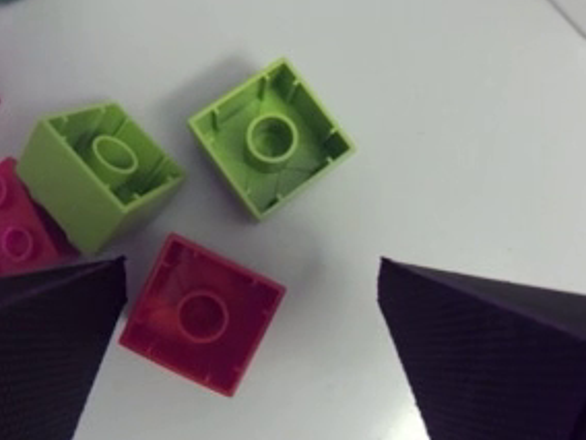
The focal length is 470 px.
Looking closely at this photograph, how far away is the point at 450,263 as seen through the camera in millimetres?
146

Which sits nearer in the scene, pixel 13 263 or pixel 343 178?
pixel 13 263

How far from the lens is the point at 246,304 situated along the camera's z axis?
11.7cm

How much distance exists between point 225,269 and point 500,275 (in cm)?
9.3

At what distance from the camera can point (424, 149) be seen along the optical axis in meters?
0.147

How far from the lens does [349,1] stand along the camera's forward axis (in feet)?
0.483

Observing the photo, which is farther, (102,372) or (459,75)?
(459,75)

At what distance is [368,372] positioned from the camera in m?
0.140

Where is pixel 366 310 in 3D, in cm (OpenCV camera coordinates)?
(2.2, 2.8, 14.1)

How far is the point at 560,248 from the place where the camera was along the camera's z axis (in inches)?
5.98

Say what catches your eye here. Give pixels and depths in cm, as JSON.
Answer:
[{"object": "red brick", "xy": [205, 315], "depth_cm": 11.6}]

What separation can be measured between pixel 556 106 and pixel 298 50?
0.101 meters

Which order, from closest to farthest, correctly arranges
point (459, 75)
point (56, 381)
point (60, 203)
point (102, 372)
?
point (56, 381), point (60, 203), point (102, 372), point (459, 75)

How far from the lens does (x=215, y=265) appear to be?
0.380 feet

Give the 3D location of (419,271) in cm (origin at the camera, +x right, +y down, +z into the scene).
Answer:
(2.6, 1.1, 9.4)

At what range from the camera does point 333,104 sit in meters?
0.144

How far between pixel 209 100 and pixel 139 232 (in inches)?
1.79

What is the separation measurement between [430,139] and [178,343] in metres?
0.099
